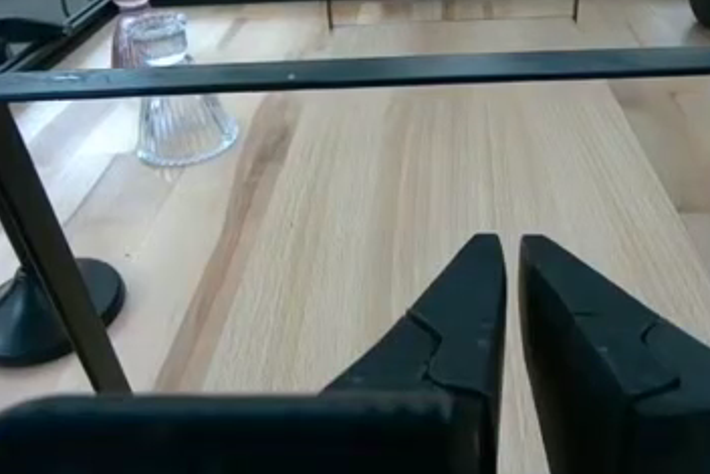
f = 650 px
Figure out the three-component gripper-frame offset to the black holder at 17,335. Roughly is fine. Don't use digits.
left: twenty centimetres / down: eleven centimetres / forward: thirteen centimetres
